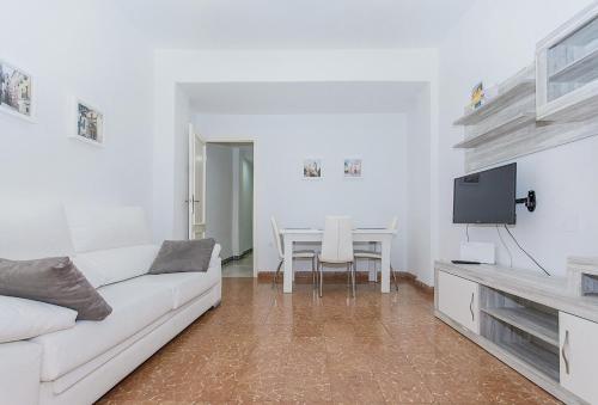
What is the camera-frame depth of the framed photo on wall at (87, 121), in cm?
313.3
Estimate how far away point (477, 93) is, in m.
3.079
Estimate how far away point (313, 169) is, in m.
5.703
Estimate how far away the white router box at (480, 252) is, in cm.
305.1
